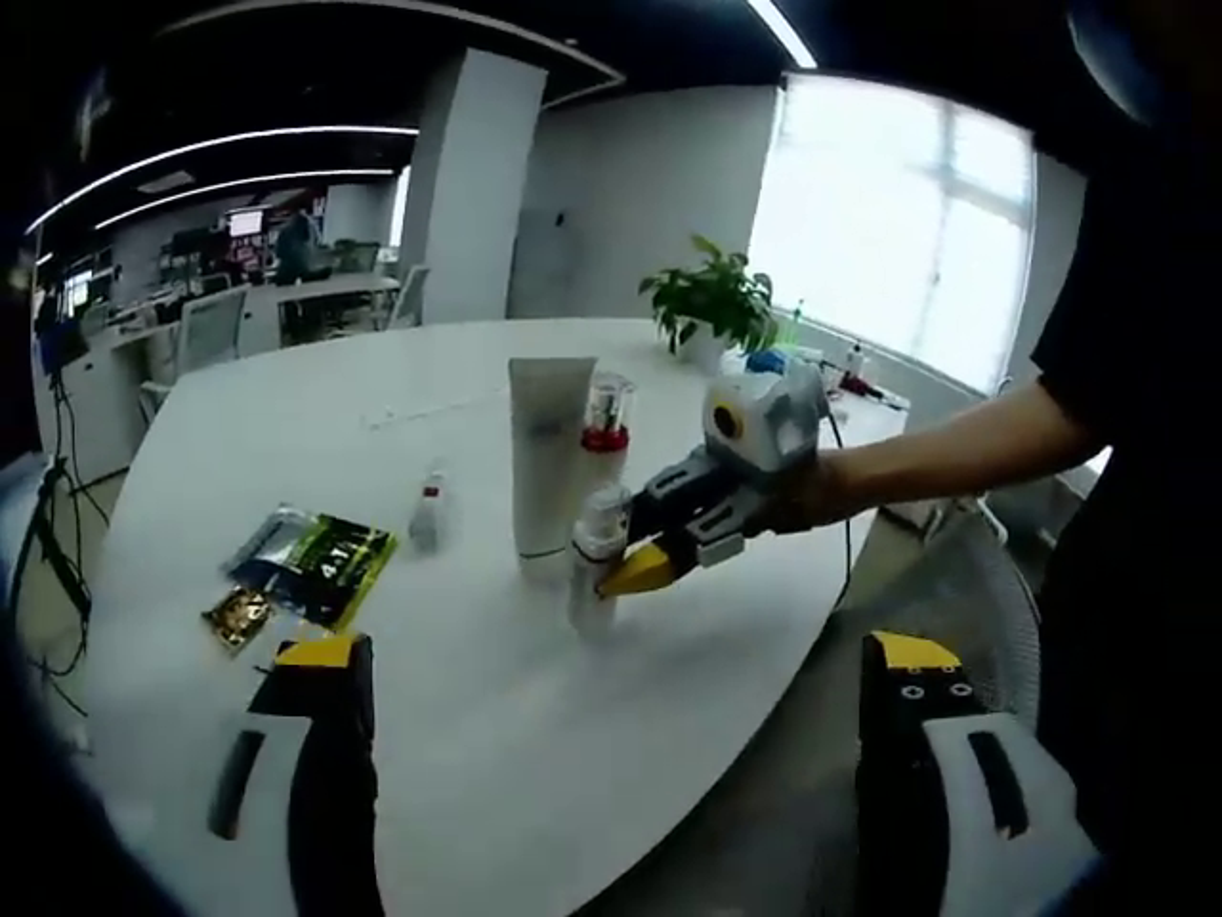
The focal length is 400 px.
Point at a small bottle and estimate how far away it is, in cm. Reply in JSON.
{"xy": [600, 533], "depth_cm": 24.0}
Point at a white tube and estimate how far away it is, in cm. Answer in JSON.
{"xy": [548, 390], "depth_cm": 25.0}
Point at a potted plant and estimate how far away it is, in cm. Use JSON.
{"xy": [711, 306], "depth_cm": 97.6}
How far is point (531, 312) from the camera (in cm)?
358.9
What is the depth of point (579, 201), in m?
2.925
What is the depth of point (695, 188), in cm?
231.4
